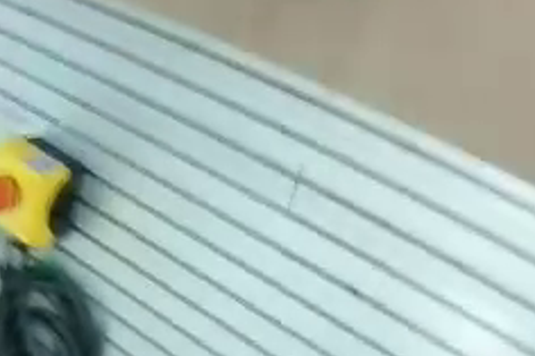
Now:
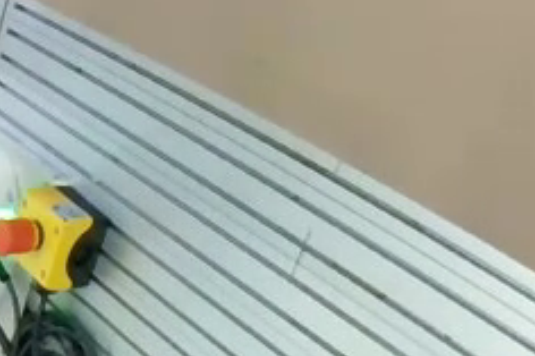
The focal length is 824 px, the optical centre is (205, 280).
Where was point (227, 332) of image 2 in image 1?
[223, 271]
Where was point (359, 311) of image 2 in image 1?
[361, 241]
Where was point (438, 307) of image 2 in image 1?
[444, 232]
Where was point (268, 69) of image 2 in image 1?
[261, 10]
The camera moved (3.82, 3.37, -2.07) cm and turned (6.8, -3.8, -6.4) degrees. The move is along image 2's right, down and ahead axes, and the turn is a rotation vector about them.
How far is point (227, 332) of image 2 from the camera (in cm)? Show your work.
Match in image 1: (223, 271)
Lens distortion: small
Corrected for the turn = (223, 271) rotated by (-6.8, 3.8, 6.4) degrees = (273, 374)
Parallax in x = 273 − 227 = 46 px
Pixels from centre = 273 − 205 = 68 px
Depth = (focal length × move right − pixels from centre × move ahead) ÷ parallax = (824 × 3.82 − 68 × (-2.07)) ÷ 46 = (3147.68 − (-140.76)) ÷ 46 = 3288.44 ÷ 46 = 71.5 cm
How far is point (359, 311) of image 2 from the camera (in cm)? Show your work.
Match in image 1: (361, 241)
Lens distortion: small
Corrected for the turn = (361, 241) rotated by (-6.8, 3.8, 6.4) degrees = (417, 360)
Parallax in x = 417 − 359 = 58 px
Pixels from centre = 417 − 205 = 212 px
Depth = (focal length × move right − pixels from centre × move ahead) ÷ parallax = (824 × 3.82 − 212 × (-2.07)) ÷ 58 = (3147.68 − (-438.84)) ÷ 58 = 3586.52 ÷ 58 = 61.8 cm
